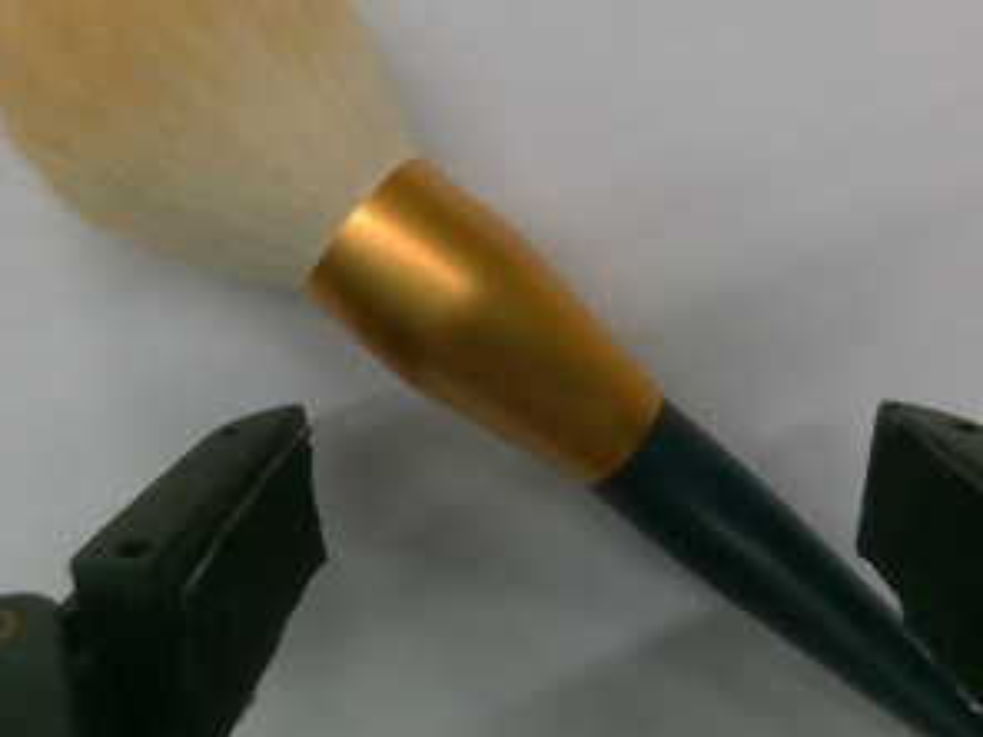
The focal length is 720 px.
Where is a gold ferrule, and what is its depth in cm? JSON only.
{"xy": [433, 280], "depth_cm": 8.5}
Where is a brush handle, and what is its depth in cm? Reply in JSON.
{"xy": [682, 489], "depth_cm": 9.7}
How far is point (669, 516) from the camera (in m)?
0.099
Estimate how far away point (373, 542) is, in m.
0.111
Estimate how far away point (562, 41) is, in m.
0.108
